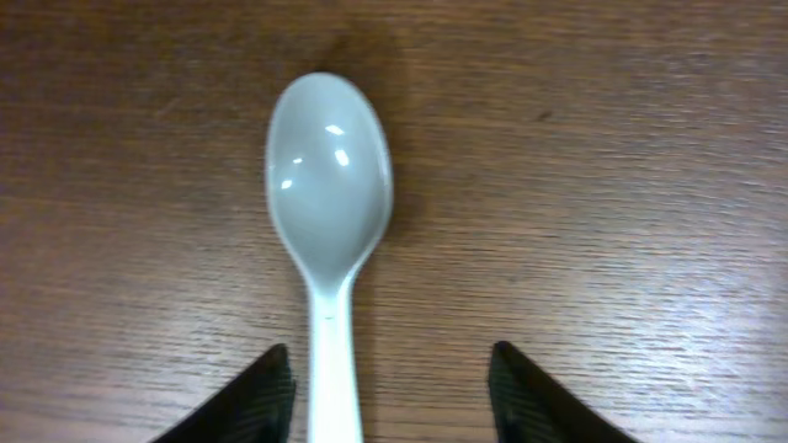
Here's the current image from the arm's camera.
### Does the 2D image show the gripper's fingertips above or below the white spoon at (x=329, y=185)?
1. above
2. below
2. below

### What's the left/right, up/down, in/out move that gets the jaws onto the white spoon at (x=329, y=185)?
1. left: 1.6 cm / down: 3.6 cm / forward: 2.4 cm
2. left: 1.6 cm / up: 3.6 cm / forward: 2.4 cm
2. left: 1.6 cm / up: 3.6 cm / forward: 2.4 cm

